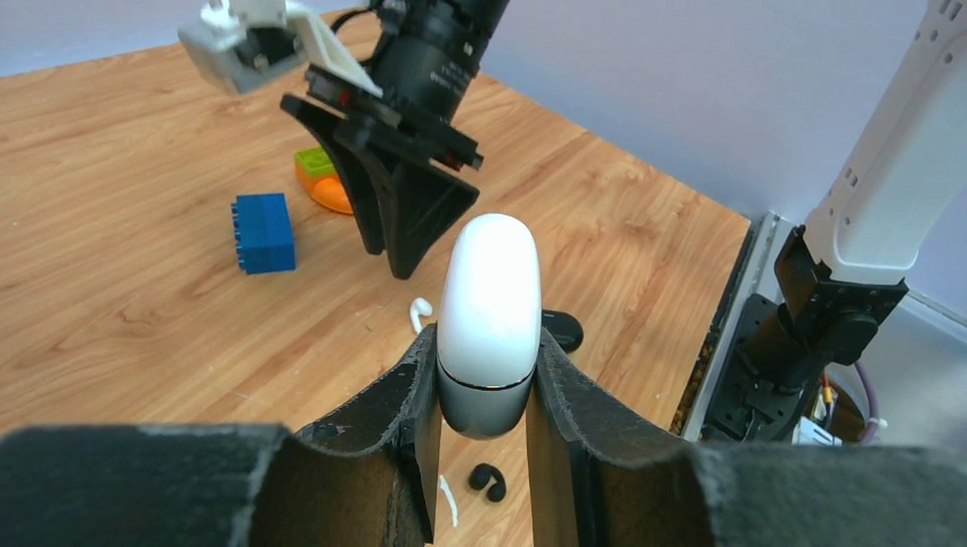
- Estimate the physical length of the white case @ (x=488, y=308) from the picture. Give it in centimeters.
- 5.3cm
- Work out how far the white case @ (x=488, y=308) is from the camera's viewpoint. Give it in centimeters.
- 10.6cm
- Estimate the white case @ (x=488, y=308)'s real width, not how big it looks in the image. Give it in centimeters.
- 2.3cm
